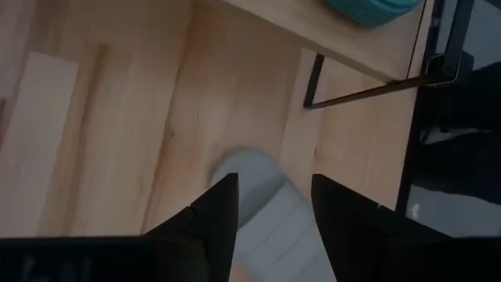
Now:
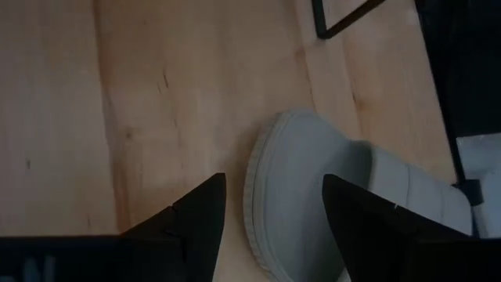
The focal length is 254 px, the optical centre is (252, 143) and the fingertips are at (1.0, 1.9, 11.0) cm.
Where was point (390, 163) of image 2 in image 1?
[287, 199]
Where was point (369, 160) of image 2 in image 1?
[276, 193]
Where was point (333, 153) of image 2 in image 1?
[265, 182]
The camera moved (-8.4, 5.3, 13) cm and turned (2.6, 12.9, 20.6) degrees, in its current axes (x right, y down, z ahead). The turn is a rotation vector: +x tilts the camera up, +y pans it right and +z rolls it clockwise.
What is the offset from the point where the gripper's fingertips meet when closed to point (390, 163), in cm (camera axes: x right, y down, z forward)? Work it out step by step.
Same point in image 1: (287, 199)
Lens distortion: small
With the camera's turn undone = (287, 199) rotated by (-2.6, -12.9, -20.6) degrees = (250, 204)
Disparity in x = 250 - 390 = -140 px
Pixels from centre = 250 - 252 = -2 px
Depth = (focal length * move right - pixels from centre * move ahead) / disparity = (254 * (-8.4) - (-2) * 13) / (-140) = (-2133.6 - (-26)) / (-140) = -2107.6 / (-140) = 15.1 cm
Right of the camera = (x - centre x) * depth / focal length = (390 - 252) * 15.1 / 254 = 8.2 cm
Down from the camera = (y - centre y) * depth / focal length = (163 - 143) * 15.1 / 254 = 1.2 cm
Offset = (right, down, depth) - fingertips = (8.2, 1.2, 15.1) - (1.0, 1.9, 11.0) = (7.2, -0.7, 4.1) cm
Between the fingers? no
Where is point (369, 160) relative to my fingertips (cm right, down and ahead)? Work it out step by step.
Same point in image 1: (276, 193)
Lens distortion: small
With the camera's turn undone = (276, 193) rotated by (-2.6, -12.9, -20.6) degrees = (238, 203)
Disparity in x = 238 - 369 = -131 px
Pixels from centre = 238 - 252 = -14 px
Depth = (focal length * move right - pixels from centre * move ahead) / disparity = (254 * (-8.4) - (-14) * 13) / (-131) = (-2133.6 - (-182)) / (-131) = -1951.6 / (-131) = 14.9 cm
Right of the camera = (x - centre x) * depth / focal length = (369 - 252) * 14.9 / 254 = 6.9 cm
Down from the camera = (y - centre y) * depth / focal length = (160 - 143) * 14.9 / 254 = 1.0 cm
Offset = (right, down, depth) - fingertips = (6.9, 1.0, 14.9) - (1.0, 1.9, 11.0) = (5.9, -0.9, 3.9) cm
Between the fingers? no
